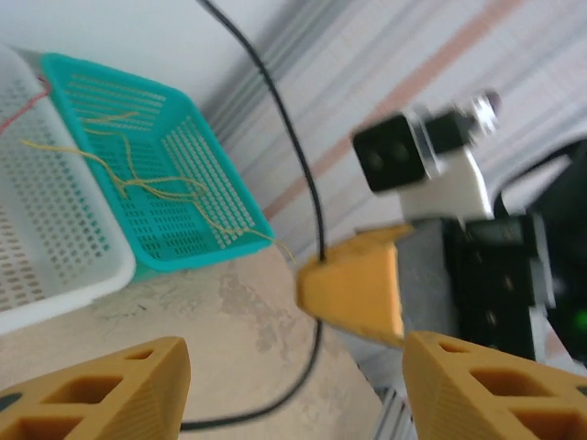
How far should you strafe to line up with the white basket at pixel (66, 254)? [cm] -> 25.2 centimetres left.
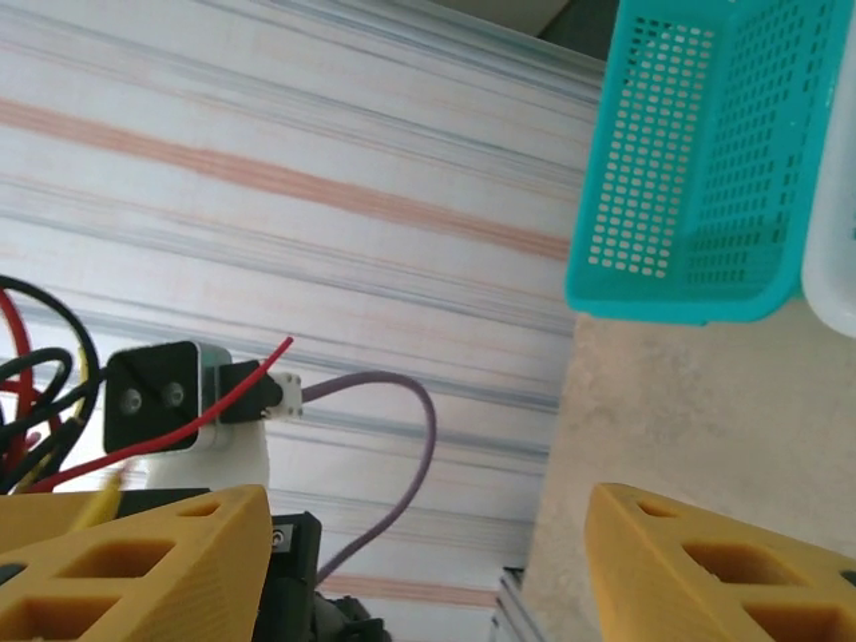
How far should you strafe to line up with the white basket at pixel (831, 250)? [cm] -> 20.1 centimetres right.
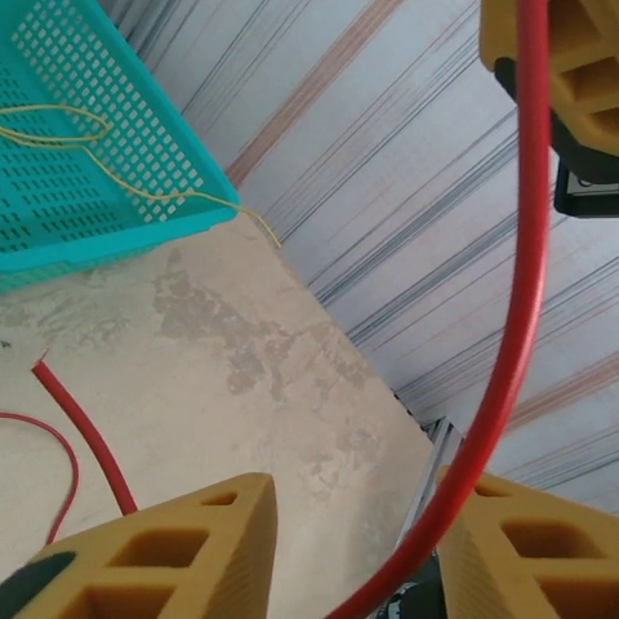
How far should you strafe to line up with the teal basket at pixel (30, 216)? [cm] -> 27.6 centimetres left.
